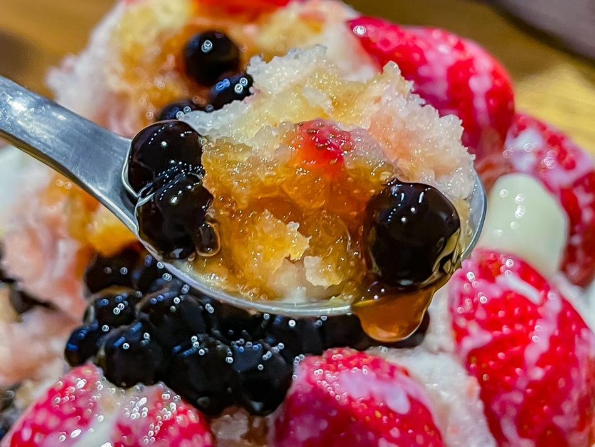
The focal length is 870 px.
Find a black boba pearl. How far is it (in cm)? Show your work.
Position in the image: (411, 235)
Opposite edges: (404, 182), (419, 288)
Apparent span = sqrt((419 - 404)^2 + (288 - 182)^2) = 107 px
Physical span ≈ 1.1 cm
Depth = focal length * physical span / apparent span = 870 * 1.1 / 107 = 8.9 cm
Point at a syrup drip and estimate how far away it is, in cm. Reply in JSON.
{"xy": [392, 311], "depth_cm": 9.7}
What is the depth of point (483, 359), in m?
0.119
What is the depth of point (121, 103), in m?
0.142
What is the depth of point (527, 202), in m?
0.138
